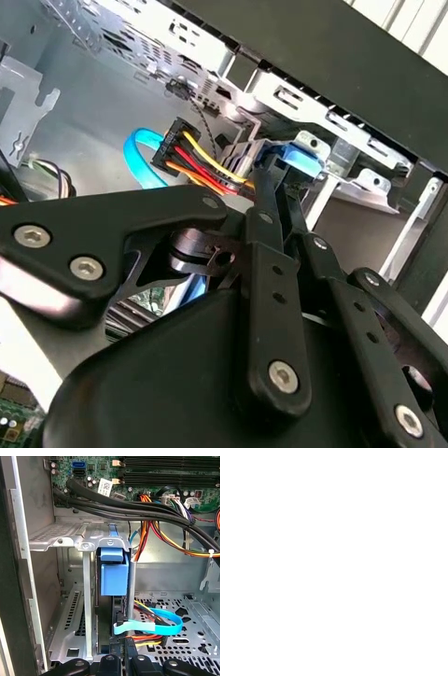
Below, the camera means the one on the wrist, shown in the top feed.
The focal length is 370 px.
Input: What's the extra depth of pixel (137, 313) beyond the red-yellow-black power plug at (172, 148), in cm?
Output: 7.4
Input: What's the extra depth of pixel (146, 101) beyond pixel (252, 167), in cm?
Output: 12.2
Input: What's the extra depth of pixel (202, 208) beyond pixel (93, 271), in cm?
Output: 3.7
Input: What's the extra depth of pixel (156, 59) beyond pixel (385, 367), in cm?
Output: 15.6
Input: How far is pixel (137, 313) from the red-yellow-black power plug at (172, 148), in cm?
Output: 12.2
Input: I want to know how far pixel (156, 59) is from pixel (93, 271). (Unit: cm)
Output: 19.4
